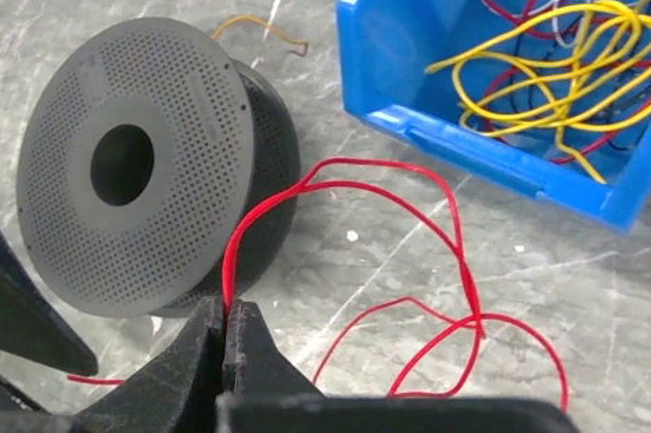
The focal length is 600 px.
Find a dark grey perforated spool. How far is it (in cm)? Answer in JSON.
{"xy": [161, 143], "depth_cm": 37.9}
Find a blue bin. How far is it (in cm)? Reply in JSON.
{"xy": [414, 17], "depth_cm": 31.8}
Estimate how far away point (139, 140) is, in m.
0.408
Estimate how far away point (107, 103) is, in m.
0.407
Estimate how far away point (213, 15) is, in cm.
45.5
